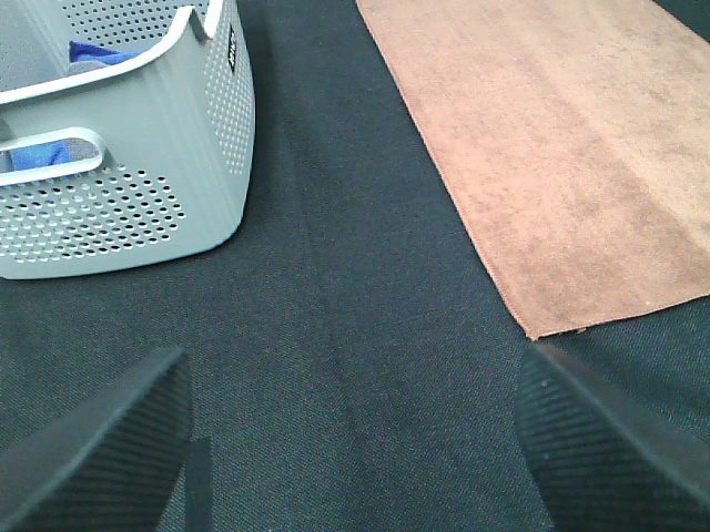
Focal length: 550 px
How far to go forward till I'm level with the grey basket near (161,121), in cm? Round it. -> 27 centimetres.
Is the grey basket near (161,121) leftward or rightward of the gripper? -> Left.
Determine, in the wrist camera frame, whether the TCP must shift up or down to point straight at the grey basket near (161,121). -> Up.
